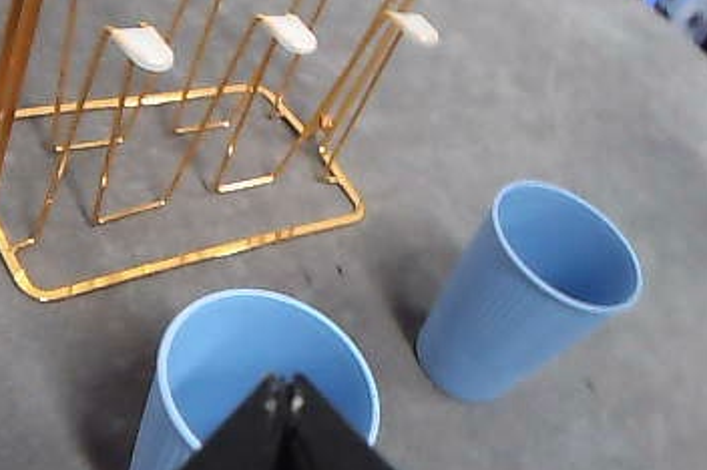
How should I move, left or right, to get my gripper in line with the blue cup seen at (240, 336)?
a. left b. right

a

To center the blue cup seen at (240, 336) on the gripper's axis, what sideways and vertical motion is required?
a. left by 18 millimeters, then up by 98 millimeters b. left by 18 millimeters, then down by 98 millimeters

b

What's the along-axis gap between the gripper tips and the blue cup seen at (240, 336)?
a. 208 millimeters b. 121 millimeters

a

